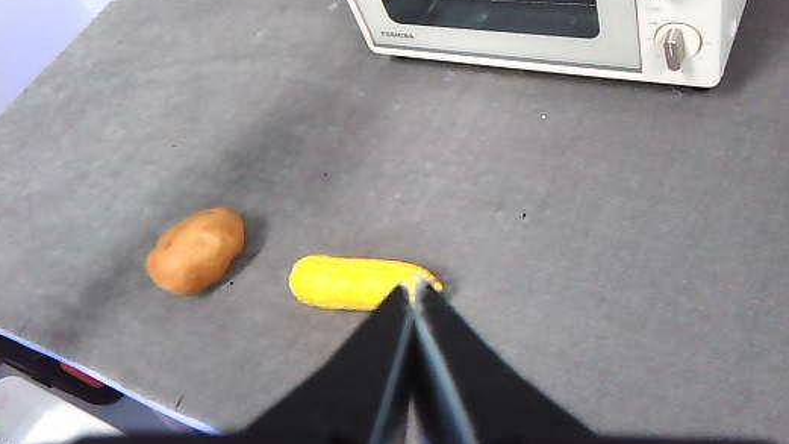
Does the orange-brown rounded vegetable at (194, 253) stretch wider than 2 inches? yes
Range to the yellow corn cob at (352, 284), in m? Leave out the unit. 0.550
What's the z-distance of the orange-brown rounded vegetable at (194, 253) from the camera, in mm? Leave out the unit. 607
